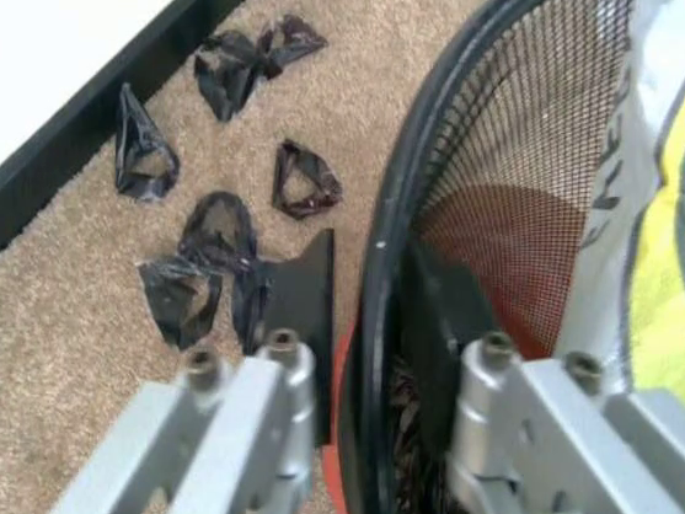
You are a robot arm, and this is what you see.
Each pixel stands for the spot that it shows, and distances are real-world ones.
Point column 19, row 369 and point column 191, row 6: distance?
Best guess: 26.1cm.

What's the 3D distance point column 79, row 358 to point column 48, row 314?
roughly 3.7cm

Tell me how far into the scene point column 48, row 314 sits, measured from the camera.
Point column 48, row 314 sits about 30.9cm away.

